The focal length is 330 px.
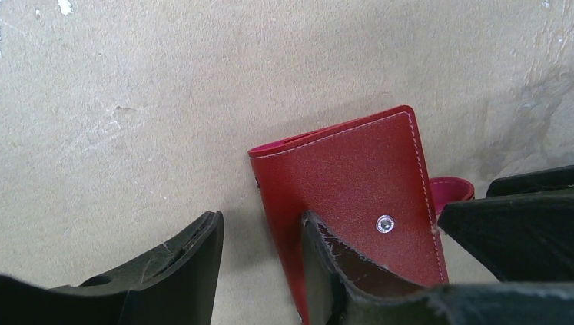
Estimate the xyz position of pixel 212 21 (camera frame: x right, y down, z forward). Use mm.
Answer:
(-33, -62, 143)

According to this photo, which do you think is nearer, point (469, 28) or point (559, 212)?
point (559, 212)

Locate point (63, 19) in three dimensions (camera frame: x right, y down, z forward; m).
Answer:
(-0.093, -0.060, 0.134)

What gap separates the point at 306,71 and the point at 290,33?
0.061 feet

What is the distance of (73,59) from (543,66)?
0.226 m

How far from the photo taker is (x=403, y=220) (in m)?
0.157

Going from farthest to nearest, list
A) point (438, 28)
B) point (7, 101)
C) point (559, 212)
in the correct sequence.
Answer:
point (438, 28) → point (7, 101) → point (559, 212)

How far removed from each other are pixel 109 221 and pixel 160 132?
0.049m

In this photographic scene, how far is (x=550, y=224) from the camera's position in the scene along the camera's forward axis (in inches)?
4.27

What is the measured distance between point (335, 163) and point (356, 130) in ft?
0.058

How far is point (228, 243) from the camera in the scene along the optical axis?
0.164m

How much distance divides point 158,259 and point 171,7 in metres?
0.108

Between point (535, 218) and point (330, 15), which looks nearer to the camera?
point (535, 218)

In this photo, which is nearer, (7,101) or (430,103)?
(7,101)

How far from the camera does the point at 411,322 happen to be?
39 millimetres

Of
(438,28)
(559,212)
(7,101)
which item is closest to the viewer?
(559,212)

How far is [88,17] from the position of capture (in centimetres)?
13.5

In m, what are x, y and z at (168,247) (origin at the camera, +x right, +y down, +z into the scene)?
(-0.035, 0.025, 0.095)

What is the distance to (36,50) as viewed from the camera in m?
0.134

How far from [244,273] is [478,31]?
0.551 ft

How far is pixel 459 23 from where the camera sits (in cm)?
16.1

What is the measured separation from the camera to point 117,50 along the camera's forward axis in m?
0.139

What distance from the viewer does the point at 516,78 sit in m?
0.171
